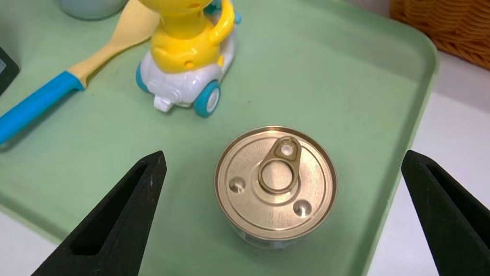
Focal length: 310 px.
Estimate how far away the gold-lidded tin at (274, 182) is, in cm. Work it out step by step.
Real size ≈ 6.8 cm
Edges: (242, 134), (309, 232)
Apparent size = √((309 − 242)² + (232 − 134)²) = 119 px
Distance from the camera = focal length × real size ÷ apparent size = 310 × 6.8 ÷ 119 = 17.7 cm
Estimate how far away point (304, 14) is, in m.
0.268
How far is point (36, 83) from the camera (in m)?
0.231
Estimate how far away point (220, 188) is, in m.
0.169
